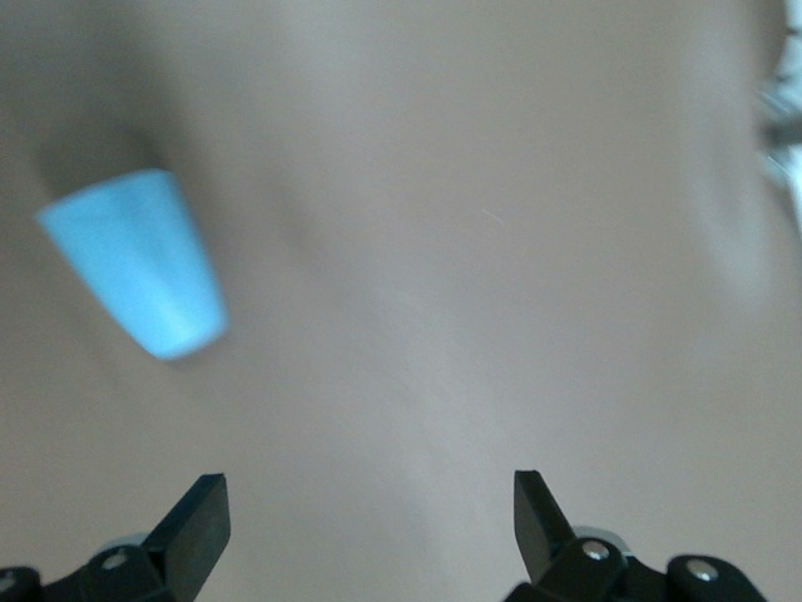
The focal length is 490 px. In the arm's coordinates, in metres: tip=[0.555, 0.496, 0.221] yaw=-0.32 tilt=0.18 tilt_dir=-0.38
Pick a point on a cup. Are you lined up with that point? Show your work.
Cup: at (139, 264)
Spot straight below the gripper: (336, 346)
Offset right in the picture ≈ -0.114 m
Offset up in the picture ≈ 0.069 m
Picture right, in the arm's axes = (cos(yaw), sin(yaw)) = (cos(-0.32), sin(-0.32)) = (0.949, -0.315)
Picture up, in the arm's axes = (-sin(yaw), cos(yaw)) = (0.315, 0.949)
Move = offset right × picture right + offset up × picture up = -0.114 × (0.949, -0.315) + 0.069 × (0.315, 0.949) = (-0.086, 0.101) m
New position = tip + move = (0.555, 0.496) + (-0.086, 0.101) = (0.469, 0.597) m
Length of the move = √((-0.086)² + 0.101²) = 0.133 m
Lined up (within 0.02 m)? 0.133 ≥ 0.02, so no
